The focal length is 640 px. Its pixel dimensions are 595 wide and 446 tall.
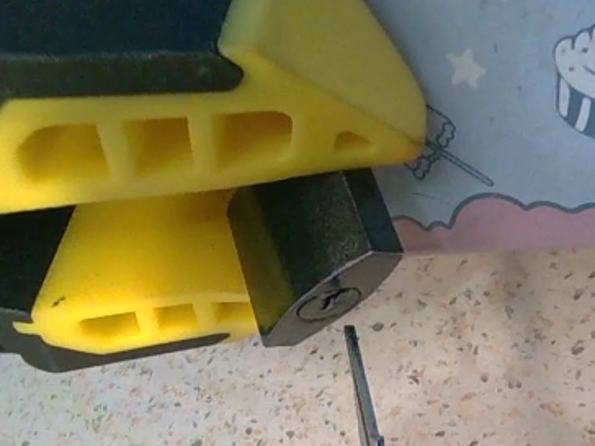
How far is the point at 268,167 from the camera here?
89 millimetres

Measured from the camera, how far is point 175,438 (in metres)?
0.215

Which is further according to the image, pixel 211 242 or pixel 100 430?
pixel 100 430

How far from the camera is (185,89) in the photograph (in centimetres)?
7.6

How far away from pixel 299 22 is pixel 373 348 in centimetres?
12.7

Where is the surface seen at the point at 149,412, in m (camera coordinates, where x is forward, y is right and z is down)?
(0.230, -0.052, 0.067)

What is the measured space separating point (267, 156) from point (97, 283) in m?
0.037

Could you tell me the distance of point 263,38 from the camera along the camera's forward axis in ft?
0.253

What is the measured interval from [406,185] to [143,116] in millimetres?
50

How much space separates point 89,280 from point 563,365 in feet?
0.374

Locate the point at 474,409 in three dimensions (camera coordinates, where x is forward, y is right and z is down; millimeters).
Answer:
(160, 46, 49)

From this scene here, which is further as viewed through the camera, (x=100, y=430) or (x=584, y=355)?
(x=100, y=430)

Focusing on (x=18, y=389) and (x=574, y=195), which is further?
(x=18, y=389)

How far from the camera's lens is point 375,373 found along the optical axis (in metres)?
0.185

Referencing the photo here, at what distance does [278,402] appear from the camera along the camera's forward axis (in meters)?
0.199

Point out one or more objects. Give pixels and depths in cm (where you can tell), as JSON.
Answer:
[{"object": "small blackish metal padlock", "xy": [327, 260], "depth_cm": 9.2}, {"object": "slim dark-grey metal key", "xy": [365, 402]}]

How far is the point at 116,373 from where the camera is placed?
0.255m

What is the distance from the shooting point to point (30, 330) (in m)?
0.107
